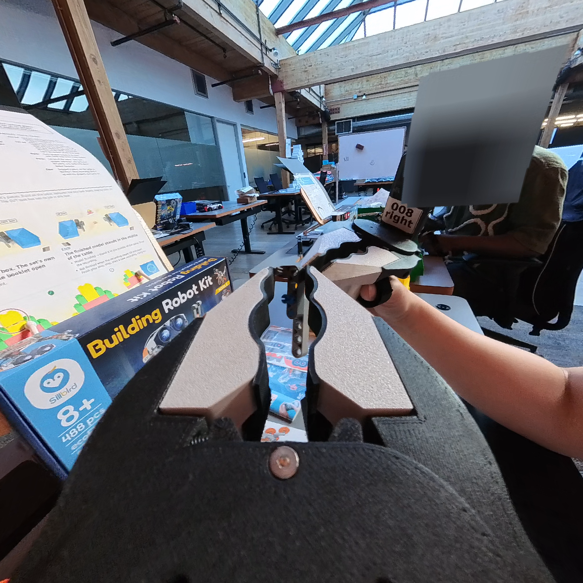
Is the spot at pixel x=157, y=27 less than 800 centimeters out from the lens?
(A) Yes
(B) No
A

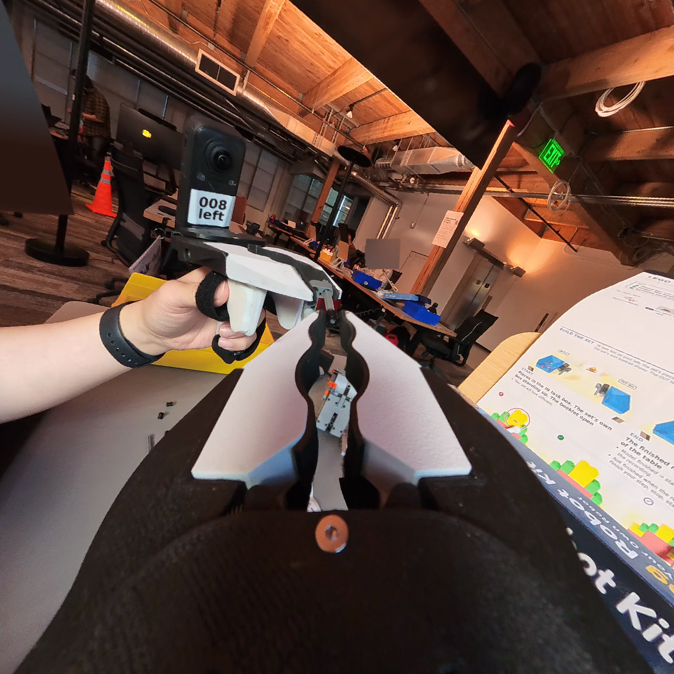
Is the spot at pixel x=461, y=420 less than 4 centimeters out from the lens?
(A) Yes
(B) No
B

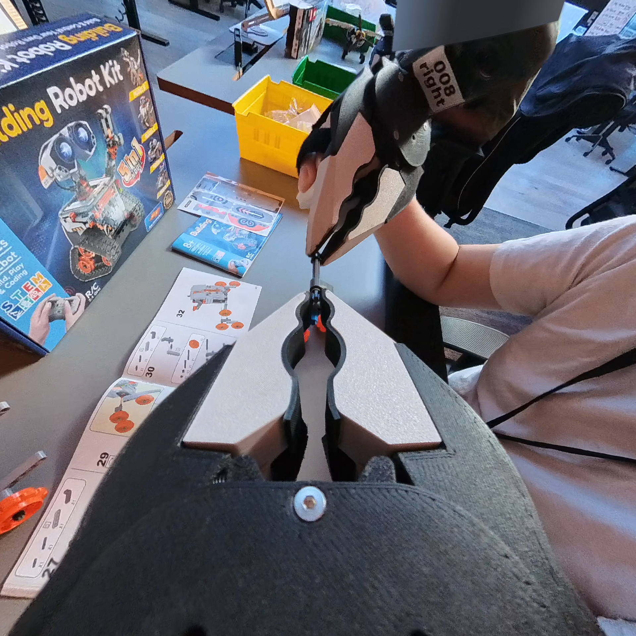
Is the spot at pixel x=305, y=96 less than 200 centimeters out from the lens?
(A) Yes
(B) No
A

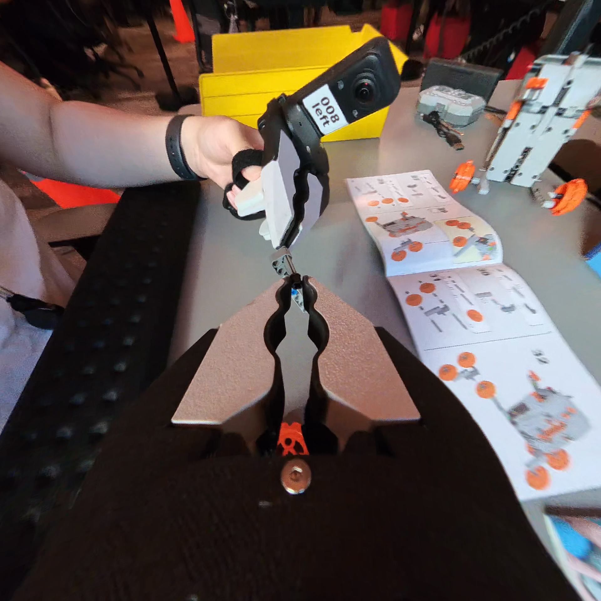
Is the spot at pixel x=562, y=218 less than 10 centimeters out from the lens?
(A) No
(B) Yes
A

